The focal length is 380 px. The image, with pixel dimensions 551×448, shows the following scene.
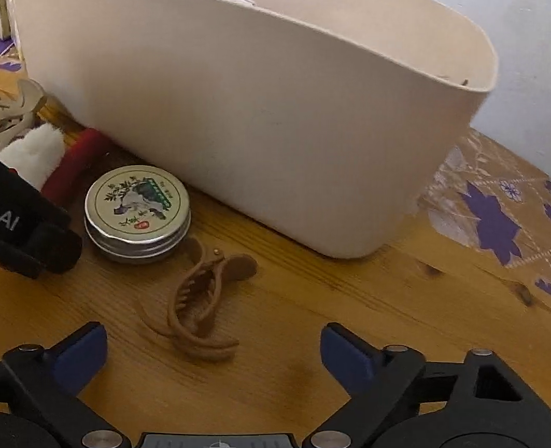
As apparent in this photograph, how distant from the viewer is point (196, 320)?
0.156 meters

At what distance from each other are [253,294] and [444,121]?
0.110 metres

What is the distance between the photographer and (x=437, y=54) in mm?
245

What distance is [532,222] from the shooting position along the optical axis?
0.278 meters

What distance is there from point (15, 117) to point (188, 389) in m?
0.177

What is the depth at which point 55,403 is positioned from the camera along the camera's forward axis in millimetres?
59

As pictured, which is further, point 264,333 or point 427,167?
point 264,333

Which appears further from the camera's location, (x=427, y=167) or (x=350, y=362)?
(x=427, y=167)

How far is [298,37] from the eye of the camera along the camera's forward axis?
113mm

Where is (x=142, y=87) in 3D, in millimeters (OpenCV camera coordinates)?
(-59, -63, 160)

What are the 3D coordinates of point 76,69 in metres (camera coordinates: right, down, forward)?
(-0.102, -0.083, 0.172)

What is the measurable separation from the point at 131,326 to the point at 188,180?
0.082 meters

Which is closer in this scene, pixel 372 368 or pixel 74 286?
pixel 372 368

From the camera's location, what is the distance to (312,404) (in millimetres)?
147

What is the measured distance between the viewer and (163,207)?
0.170 meters

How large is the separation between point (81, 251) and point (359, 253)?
5.33 inches

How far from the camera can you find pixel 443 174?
0.921 ft

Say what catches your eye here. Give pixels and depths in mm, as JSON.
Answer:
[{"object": "tin", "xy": [139, 210], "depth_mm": 166}]
